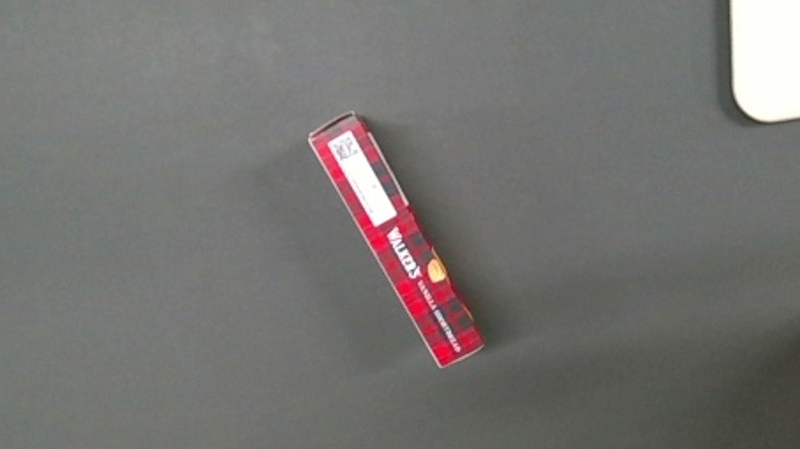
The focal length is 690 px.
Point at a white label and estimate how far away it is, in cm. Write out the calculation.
Pixel: (353, 161)
Edge pixels: (338, 136), (386, 220)
Apparent span = √((386 - 338)² + (220 - 136)²) = 97 px
Actual span ≈ 7.4 cm
Depth = focal length · actual span / apparent span = 690 · 7.4 / 97 = 52.6 cm
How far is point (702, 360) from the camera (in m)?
0.67
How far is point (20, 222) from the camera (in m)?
0.64
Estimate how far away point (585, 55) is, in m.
0.59
